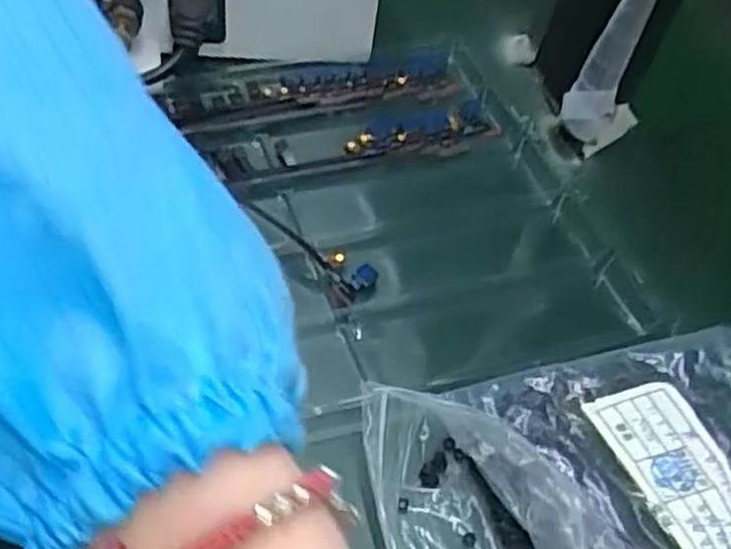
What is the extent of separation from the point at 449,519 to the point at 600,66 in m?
0.239

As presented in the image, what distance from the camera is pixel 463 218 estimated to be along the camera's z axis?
362mm

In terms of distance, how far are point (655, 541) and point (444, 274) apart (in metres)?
0.139

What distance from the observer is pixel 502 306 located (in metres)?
0.340

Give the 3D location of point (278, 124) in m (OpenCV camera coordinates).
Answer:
(-0.046, -0.074, 0.401)

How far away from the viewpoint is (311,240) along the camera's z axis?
346 millimetres

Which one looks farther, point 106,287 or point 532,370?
point 532,370

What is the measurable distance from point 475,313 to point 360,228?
6.5 centimetres

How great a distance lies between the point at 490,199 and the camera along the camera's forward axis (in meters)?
0.369

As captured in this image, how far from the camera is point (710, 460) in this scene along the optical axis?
11.18 inches

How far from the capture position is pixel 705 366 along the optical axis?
0.314 m

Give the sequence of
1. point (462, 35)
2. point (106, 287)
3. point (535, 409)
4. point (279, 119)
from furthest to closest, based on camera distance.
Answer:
1. point (462, 35)
2. point (279, 119)
3. point (535, 409)
4. point (106, 287)

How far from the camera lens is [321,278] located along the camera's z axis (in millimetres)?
338

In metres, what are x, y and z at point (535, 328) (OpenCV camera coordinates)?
(0.070, 0.024, 0.331)

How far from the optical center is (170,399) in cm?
11.8

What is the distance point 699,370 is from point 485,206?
0.377 feet

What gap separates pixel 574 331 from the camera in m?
0.331

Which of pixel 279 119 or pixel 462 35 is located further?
pixel 462 35

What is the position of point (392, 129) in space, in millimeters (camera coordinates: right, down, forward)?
(12, -71, 405)

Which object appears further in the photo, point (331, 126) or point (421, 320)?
point (331, 126)

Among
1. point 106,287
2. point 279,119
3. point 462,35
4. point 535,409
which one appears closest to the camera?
point 106,287

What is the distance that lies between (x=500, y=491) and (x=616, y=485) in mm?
41

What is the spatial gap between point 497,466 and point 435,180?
0.518ft
